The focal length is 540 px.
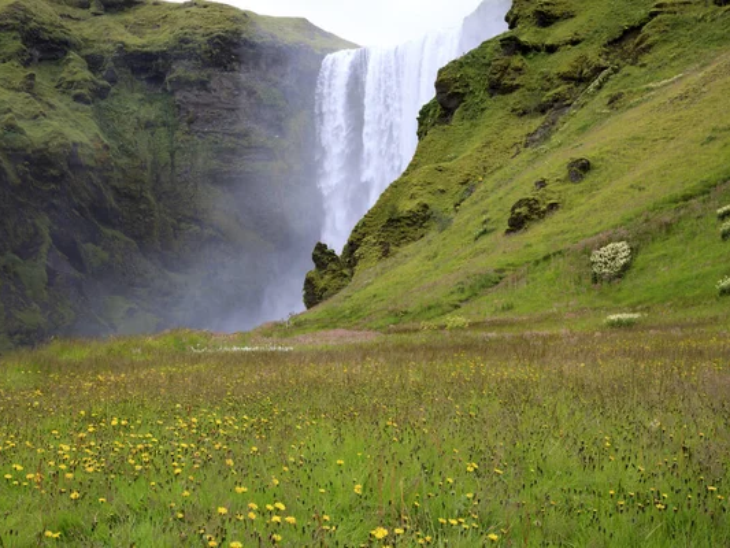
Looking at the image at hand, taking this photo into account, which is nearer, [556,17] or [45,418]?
[45,418]

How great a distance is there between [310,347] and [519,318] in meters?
9.24

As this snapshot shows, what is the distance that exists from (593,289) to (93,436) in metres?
21.9

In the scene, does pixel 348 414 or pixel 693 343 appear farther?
pixel 693 343

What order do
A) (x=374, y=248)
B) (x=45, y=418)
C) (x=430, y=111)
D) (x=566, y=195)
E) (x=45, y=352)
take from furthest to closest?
(x=430, y=111) → (x=374, y=248) → (x=566, y=195) → (x=45, y=352) → (x=45, y=418)

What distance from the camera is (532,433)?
5644 mm

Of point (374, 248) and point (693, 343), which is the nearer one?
point (693, 343)

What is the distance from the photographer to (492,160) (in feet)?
164

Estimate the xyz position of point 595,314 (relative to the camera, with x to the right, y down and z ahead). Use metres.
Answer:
(9.04, 1.59, 21.47)

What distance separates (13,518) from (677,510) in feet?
15.8

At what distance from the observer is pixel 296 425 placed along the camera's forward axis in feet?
21.0

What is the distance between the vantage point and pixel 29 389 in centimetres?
947

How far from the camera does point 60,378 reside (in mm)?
10943

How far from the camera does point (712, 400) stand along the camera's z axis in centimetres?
682

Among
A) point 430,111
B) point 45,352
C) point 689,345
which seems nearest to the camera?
point 689,345

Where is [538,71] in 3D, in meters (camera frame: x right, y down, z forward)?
(17.14, -19.93, 53.66)

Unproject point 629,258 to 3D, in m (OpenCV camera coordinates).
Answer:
(11.33, -0.67, 23.44)

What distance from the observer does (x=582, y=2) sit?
185 ft

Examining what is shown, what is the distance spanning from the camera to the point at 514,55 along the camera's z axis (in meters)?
56.1

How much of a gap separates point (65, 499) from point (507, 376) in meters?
7.46

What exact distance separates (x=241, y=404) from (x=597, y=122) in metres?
42.4

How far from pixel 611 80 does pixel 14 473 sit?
51.4 m

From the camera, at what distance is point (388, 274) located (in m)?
40.1
